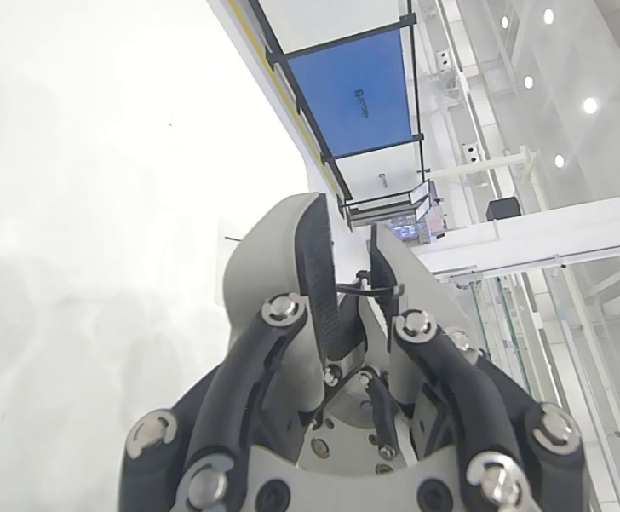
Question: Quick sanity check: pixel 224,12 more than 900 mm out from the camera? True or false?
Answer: true

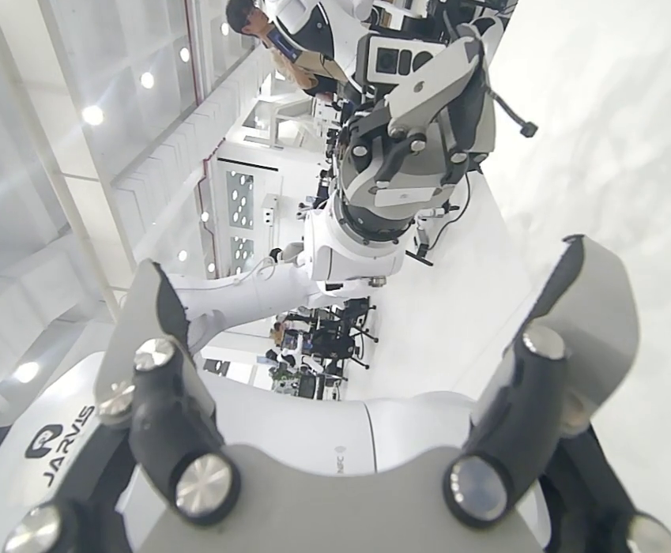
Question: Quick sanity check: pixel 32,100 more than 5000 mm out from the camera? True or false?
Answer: false

